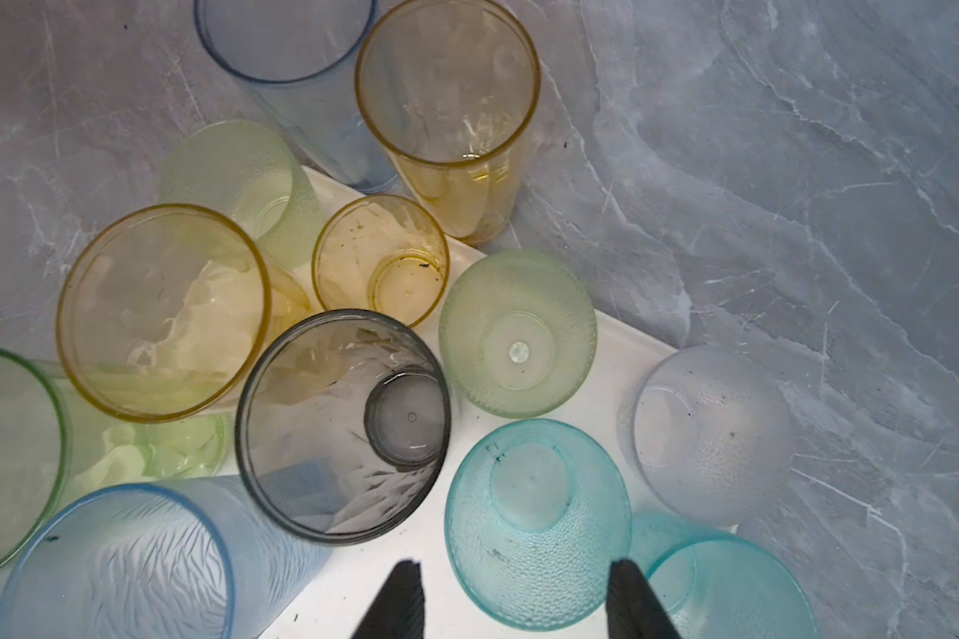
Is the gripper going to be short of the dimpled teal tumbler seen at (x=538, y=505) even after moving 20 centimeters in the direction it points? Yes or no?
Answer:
no
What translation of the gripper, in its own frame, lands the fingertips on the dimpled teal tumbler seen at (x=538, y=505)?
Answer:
right 0.8 centimeters, then down 8.7 centimeters, then forward 9.7 centimeters
